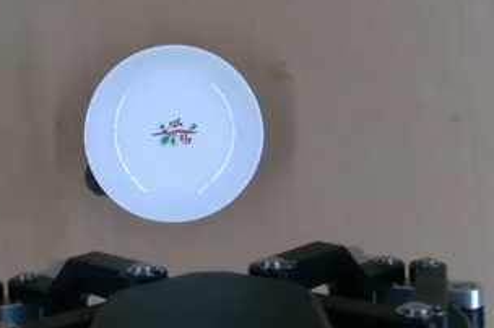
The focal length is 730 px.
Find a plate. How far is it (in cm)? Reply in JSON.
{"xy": [173, 117], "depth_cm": 43.1}
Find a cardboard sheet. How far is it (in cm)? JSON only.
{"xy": [433, 12], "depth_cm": 44.4}
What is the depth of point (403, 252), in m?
0.444
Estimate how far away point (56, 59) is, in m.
0.440
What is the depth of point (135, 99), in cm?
42.9
